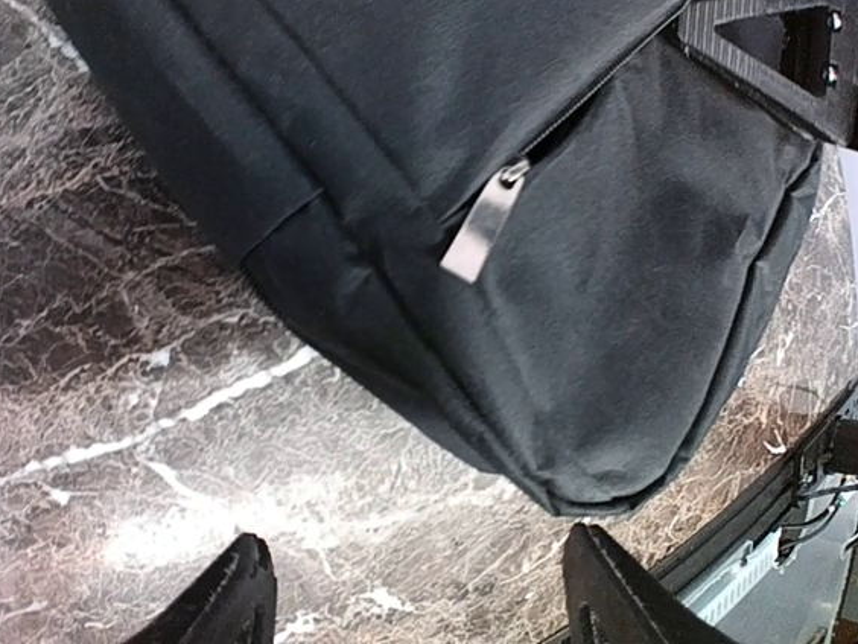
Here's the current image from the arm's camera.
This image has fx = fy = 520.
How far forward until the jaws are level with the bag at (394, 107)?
5.9 centimeters.
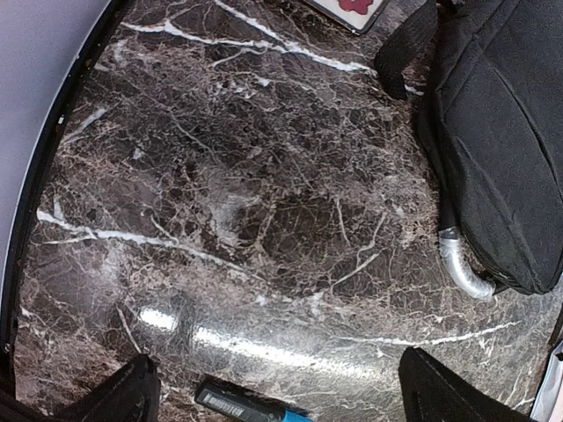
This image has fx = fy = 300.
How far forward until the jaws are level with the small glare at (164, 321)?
9.1 centimeters.
